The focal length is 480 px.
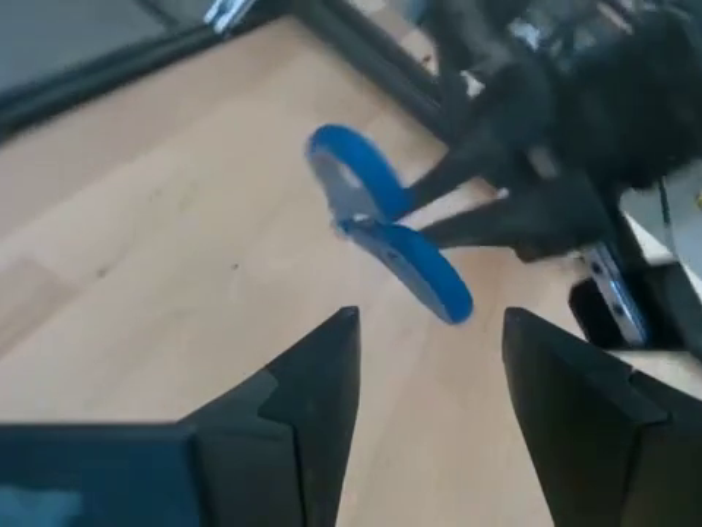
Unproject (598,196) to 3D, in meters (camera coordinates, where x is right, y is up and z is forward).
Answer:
(0.089, 0.024, 0.164)

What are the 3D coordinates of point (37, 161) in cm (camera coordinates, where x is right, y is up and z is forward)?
(-17.8, 5.8, 28.3)

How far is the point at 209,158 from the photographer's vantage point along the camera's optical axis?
1.135ft

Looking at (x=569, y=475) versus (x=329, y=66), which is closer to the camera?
(x=569, y=475)

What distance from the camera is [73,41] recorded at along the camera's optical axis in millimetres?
335

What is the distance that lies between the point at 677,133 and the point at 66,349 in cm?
27.9

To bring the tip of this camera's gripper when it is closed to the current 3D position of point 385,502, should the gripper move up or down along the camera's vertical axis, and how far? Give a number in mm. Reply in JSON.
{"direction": "down", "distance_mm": 121}

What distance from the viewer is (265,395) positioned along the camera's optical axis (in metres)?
0.07

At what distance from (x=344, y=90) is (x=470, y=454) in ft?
1.16

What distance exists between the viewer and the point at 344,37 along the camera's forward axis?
49.9 cm

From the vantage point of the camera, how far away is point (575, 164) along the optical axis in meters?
0.17

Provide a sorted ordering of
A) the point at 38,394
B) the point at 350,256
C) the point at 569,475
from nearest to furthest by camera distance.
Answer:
the point at 569,475 → the point at 38,394 → the point at 350,256

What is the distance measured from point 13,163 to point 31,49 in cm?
9.0

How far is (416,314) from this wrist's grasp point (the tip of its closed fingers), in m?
0.26

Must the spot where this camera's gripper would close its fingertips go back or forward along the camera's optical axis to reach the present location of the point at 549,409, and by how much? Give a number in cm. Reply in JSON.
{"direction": "back", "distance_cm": 2.8}

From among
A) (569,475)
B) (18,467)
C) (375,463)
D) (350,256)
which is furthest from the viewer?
(350,256)

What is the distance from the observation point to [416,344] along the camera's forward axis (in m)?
0.35

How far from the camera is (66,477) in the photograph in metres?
0.04

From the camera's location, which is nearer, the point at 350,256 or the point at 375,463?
the point at 375,463

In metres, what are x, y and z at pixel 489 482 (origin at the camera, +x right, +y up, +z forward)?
(0.095, -0.150, 0.317)

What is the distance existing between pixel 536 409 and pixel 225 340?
0.22 m

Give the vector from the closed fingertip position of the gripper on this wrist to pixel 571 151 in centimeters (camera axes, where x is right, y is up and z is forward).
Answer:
(6.2, 6.0, 5.9)

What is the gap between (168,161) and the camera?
1.074 feet

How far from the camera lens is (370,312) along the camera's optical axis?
34.5 centimetres

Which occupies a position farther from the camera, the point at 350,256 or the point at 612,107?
the point at 350,256

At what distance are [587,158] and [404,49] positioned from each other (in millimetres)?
423

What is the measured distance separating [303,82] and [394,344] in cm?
26.4
